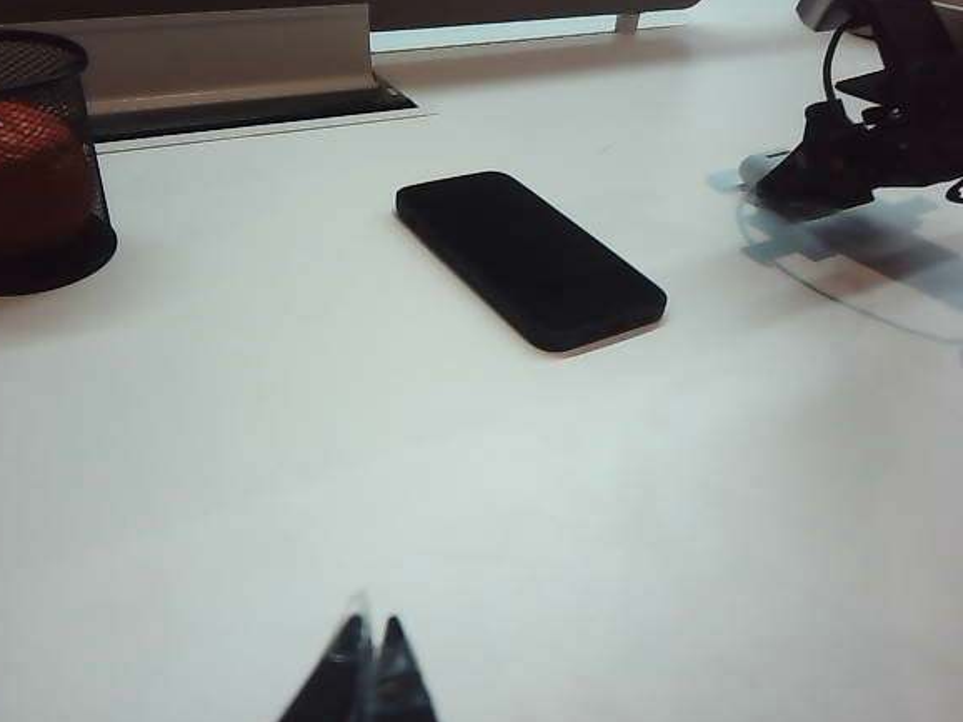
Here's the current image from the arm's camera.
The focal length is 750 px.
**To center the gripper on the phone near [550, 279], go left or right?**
Right.

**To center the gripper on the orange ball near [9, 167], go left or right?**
Left.

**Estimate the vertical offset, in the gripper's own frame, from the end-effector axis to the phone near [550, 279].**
7.7 centimetres down.

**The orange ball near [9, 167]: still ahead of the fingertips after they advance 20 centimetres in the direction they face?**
Yes.

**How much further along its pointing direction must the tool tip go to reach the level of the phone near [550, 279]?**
28.5 centimetres.

